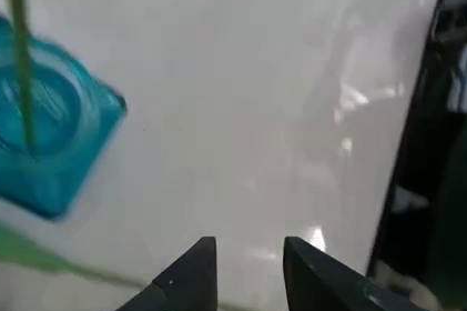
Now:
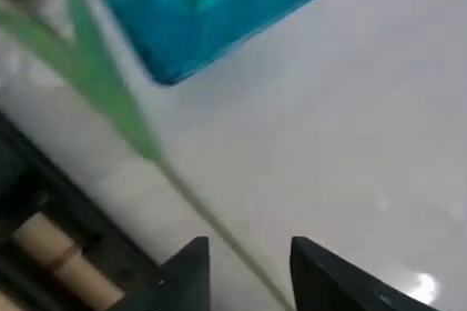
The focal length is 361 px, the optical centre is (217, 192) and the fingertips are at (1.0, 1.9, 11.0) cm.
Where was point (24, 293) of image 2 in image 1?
out of view
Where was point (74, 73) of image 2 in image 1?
out of view
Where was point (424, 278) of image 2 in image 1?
[317, 230]
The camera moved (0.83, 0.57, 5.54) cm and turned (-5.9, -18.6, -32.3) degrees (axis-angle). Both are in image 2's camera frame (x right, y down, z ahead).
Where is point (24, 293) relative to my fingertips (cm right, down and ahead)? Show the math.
Match in image 1: out of view, so can't triangulate
Depth ≈ 20.5 cm
Right of the camera ≈ -11.1 cm
Down from the camera ≈ 5.8 cm
Offset = (right, down, depth) − fingertips = (-11.1, 5.8, 20.5) − (1.0, 1.9, 11.0) = (-12.1, 3.9, 9.5) cm
Is that point where the fingertips would close? no
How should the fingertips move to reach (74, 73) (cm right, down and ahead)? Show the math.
Match in image 1: out of view, so can't triangulate
Depth ≈ 18.9 cm
Right of the camera = (x − centre x) × depth ÷ focal length = (74 − 217) × 18.9 ÷ 361 = -7.5 cm
Down from the camera = (y − centre y) × depth ÷ focal length = (73 − 192) × 18.9 ÷ 361 = -6.2 cm
Offset = (right, down, depth) − fingertips = (-7.5, -6.2, 18.9) − (1.0, 1.9, 11.0) = (-8.5, -8.1, 7.9) cm
Is that point where the fingertips would close? no
